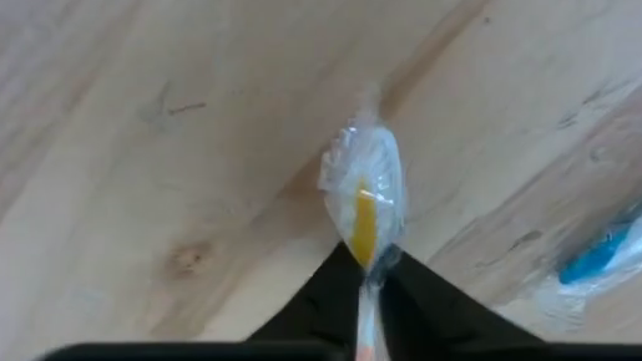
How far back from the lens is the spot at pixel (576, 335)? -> 130 mm
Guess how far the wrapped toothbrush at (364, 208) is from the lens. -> 93 mm
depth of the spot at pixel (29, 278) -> 97 mm
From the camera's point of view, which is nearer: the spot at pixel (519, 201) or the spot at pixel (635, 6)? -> the spot at pixel (635, 6)
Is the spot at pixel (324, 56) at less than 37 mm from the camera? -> no
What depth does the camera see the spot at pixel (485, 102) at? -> 87 mm
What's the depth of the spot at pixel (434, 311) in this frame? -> 67 mm
